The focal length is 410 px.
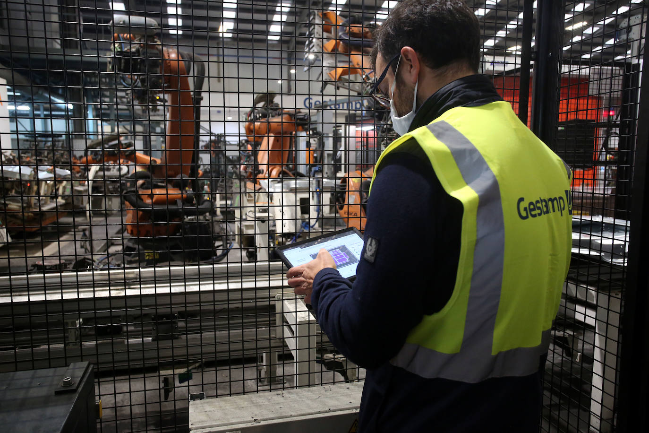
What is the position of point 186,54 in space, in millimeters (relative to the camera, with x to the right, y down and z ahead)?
(-1185, -1391, 3523)

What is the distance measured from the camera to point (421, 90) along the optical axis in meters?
1.00

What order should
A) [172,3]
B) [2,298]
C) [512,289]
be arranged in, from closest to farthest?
[512,289] → [172,3] → [2,298]

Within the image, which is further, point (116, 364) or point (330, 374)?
point (330, 374)

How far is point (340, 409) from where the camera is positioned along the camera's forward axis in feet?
5.67

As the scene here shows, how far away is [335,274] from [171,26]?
1.06 meters

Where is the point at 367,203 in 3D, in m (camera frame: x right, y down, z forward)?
(0.09, -0.03, 0.86)

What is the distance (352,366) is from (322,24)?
6.10 feet

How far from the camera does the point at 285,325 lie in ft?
6.86

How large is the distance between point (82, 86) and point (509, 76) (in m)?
1.82

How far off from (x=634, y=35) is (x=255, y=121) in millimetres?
1832

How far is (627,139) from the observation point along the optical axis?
8.66 ft

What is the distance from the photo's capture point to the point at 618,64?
225 cm

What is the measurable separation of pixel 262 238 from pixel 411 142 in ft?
14.0

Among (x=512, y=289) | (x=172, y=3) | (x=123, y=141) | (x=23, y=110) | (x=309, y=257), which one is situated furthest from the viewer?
(x=23, y=110)

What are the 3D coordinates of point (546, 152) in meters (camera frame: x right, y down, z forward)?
(0.54, -0.15, 0.99)

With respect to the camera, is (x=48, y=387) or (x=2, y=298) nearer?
(x=48, y=387)

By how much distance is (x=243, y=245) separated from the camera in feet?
19.1

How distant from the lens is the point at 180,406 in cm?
284

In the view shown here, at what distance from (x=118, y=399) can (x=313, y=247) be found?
8.19 ft

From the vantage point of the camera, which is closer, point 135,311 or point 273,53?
point 135,311

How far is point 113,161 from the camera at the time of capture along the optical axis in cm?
855

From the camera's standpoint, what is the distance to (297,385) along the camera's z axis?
2.02 m
